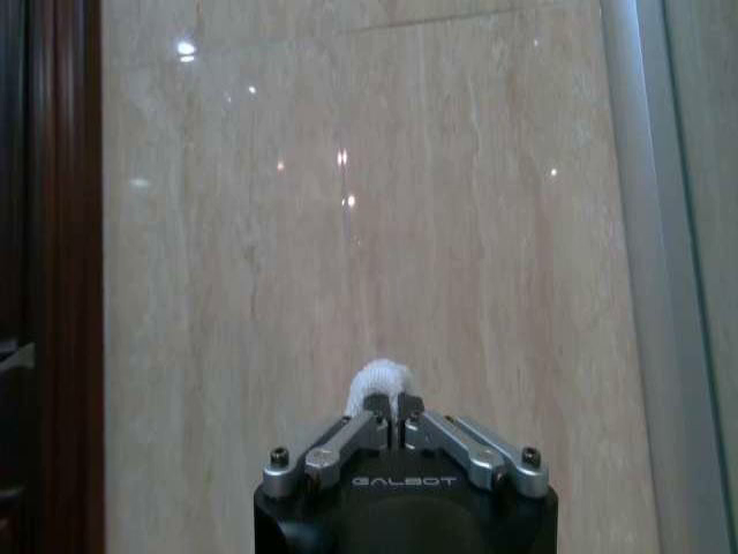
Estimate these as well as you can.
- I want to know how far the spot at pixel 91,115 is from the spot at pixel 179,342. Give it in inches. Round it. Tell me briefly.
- Close to 7 inches.
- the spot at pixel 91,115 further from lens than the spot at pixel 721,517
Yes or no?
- Yes
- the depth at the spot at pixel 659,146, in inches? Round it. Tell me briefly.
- About 12 inches.
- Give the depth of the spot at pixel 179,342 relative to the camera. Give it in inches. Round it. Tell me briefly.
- Approximately 14 inches.
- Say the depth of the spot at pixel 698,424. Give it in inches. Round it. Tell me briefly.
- About 11 inches.
